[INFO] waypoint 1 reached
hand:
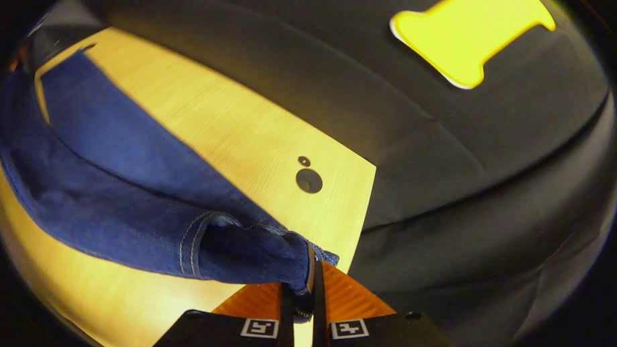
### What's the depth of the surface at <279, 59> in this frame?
roughly 12.9 inches

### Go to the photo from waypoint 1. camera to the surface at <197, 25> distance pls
roughly 10.5 inches

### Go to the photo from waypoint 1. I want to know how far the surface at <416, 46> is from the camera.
roughly 8.3 inches

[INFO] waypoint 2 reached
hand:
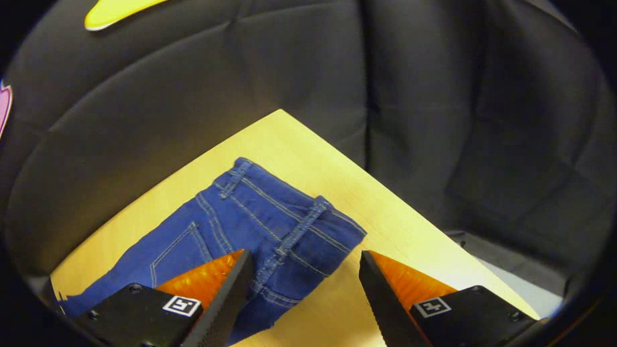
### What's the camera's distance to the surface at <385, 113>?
roughly 19.0 inches

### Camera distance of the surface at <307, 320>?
roughly 6.3 inches

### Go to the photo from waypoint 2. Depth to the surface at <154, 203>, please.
roughly 11.6 inches

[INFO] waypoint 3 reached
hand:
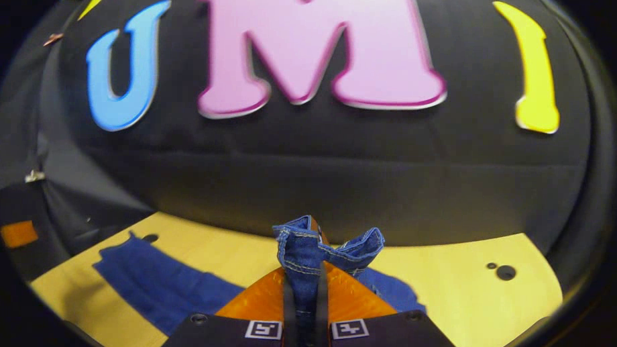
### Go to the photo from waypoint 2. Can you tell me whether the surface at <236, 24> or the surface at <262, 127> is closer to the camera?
the surface at <236, 24>

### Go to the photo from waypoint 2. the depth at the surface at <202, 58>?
roughly 9.0 inches

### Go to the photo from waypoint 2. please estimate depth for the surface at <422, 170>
roughly 21.2 inches

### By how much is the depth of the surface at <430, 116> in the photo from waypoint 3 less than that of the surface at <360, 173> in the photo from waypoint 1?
7.6 inches

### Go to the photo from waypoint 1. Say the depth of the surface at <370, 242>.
roughly 27.4 inches

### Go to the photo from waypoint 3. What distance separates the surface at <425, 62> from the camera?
roughly 9.8 inches

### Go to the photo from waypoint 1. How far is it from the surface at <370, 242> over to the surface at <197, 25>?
roughly 33.1 inches

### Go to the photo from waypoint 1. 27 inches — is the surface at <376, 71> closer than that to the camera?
yep

